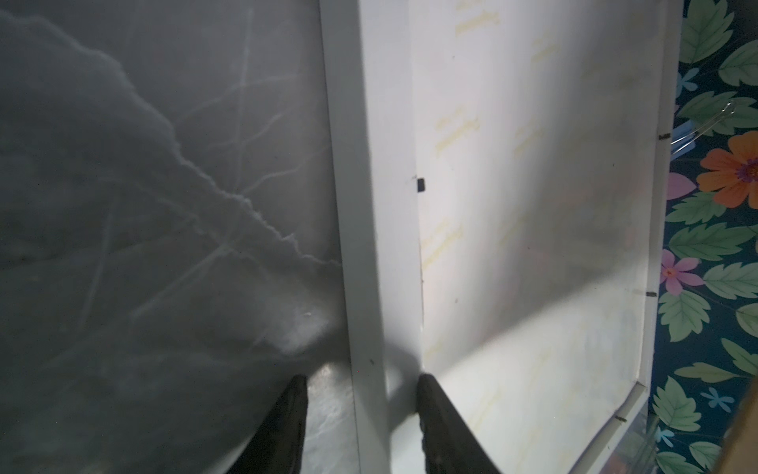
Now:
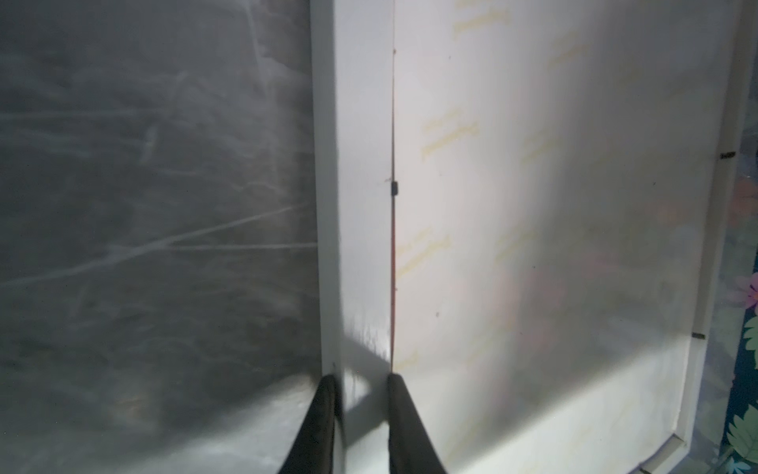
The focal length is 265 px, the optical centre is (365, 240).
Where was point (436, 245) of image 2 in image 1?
moved
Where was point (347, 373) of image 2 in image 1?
moved
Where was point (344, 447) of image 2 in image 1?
on the gripper
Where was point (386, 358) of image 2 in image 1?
moved
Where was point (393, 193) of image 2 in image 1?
moved
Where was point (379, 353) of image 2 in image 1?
moved
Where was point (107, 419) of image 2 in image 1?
out of view
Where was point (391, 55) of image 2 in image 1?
moved
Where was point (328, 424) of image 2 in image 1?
on the gripper
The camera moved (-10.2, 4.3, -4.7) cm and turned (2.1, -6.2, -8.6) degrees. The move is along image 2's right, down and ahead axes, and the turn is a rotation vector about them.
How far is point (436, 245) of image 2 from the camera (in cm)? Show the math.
Match in image 1: it moved, so can't triangulate
Depth by eye ≈ 10.0 cm
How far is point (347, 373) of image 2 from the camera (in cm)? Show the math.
Match in image 1: it moved, so can't triangulate
Depth by eye ≈ 8.2 cm
